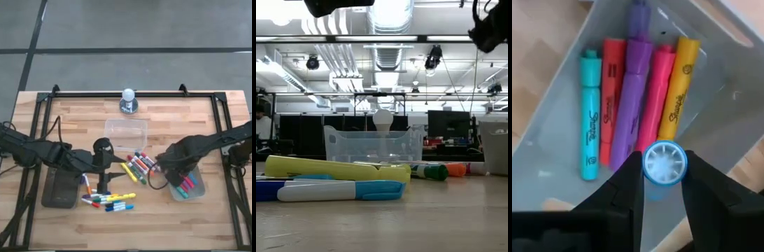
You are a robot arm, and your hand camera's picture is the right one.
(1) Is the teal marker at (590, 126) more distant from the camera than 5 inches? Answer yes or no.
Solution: Yes
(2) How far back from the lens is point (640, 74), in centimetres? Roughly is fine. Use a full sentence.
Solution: Measured from the camera, point (640, 74) is 18 centimetres away.
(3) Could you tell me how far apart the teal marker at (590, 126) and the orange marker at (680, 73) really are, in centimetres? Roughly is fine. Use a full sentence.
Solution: In the real scene, the teal marker at (590, 126) and the orange marker at (680, 73) are separated by 9 centimetres, point to point.
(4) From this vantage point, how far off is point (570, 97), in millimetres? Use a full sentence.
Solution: The distance between the lens and point (570, 97) is 210 millimetres.
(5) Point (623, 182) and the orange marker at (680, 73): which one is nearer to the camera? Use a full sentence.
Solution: Comparing how far point (623, 182) and the orange marker at (680, 73) are from the camera, the nearer is point (623, 182).
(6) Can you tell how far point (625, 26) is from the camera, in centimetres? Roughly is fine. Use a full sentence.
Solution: Point (625, 26) is at a depth of 19 centimetres.
